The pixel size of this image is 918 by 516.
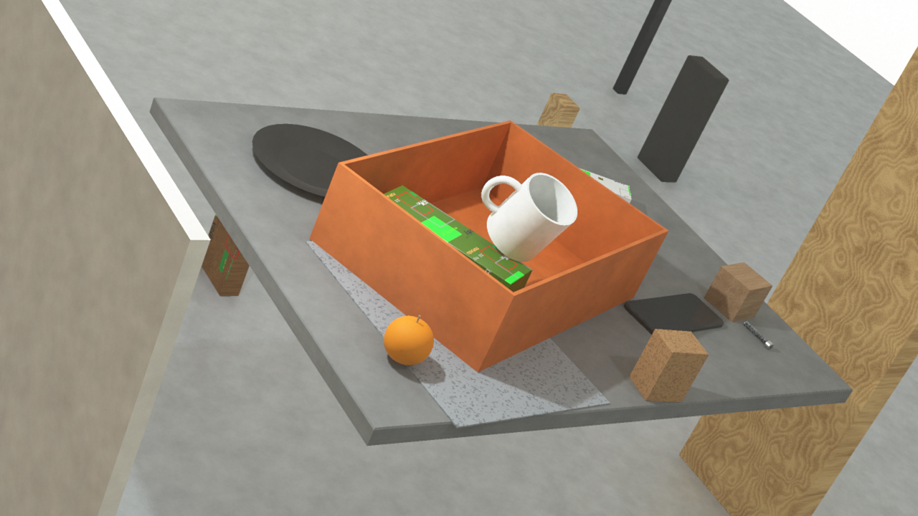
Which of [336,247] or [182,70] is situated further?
[182,70]

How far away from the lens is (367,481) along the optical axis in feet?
9.726

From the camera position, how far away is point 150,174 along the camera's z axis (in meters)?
1.390

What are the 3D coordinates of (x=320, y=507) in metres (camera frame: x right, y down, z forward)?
(-0.270, 0.486, 2.844)

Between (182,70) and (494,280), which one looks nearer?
(494,280)

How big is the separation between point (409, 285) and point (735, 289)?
57.5 centimetres

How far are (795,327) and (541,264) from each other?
4.118 ft

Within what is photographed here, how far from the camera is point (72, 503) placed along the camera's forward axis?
1.540m

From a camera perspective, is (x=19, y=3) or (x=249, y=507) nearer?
(x=19, y=3)

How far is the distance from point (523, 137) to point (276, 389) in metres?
1.146

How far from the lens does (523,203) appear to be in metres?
1.871

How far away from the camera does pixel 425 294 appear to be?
6.013ft

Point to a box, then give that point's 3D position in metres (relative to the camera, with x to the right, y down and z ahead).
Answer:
(668,365), at (0.269, 0.139, 1.880)

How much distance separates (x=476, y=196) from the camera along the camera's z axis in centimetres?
220.2

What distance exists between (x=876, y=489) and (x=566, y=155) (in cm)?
167.3

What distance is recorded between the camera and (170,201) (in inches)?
53.65

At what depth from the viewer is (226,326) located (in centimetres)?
322.6

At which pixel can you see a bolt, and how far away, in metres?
(759, 336), 2.160 metres

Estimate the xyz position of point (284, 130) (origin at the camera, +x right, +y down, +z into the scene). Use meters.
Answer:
(-0.254, -0.186, 2.132)
